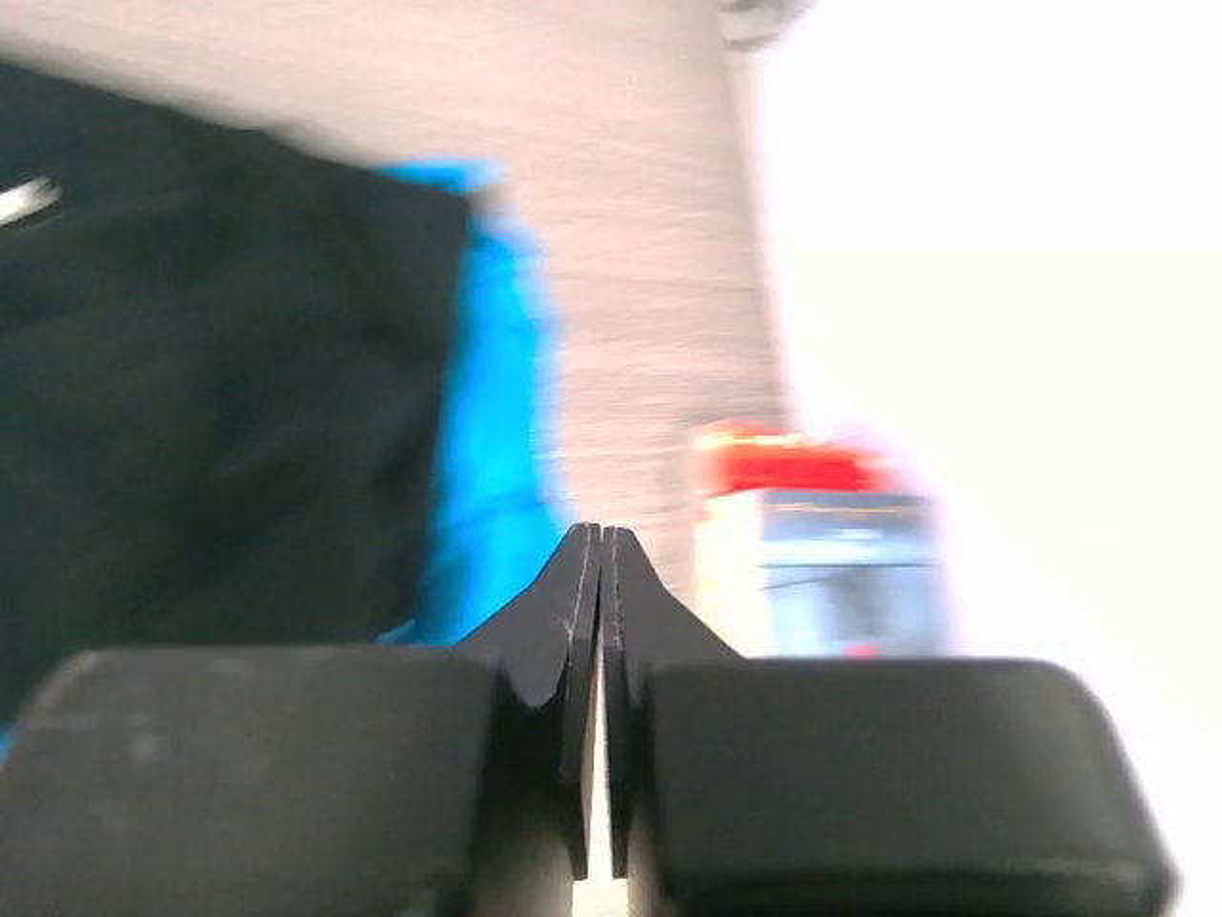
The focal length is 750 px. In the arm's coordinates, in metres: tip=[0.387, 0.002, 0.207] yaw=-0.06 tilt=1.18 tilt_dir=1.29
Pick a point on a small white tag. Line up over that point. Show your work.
Small white tag: pixel (35, 195)
Where the gripper would land: (416, 592)
Error right in the image ~ -0.136 m
Error up in the image ~ 0.127 m
Image right, in the arm's axes = (cos(yaw), sin(yaw)) = (cos(-0.06), sin(-0.06)) = (0.998, -0.060)
Image up, in the arm's axes = (-sin(yaw), cos(yaw)) = (0.060, 0.998)
Move = error right * image right + error up * image up = -0.136 * (0.998, -0.060) + 0.127 * (0.060, 0.998) = (-0.128, 0.135) m
Goal = tip + move = (0.387, 0.002) + (-0.128, 0.135) = (0.259, 0.137) m
Length of the move = sqrt((-0.128)**2 + 0.135**2) = 0.186 m
Lined up to begin with (within 0.02 m)? 0.186 >= 0.02, so no
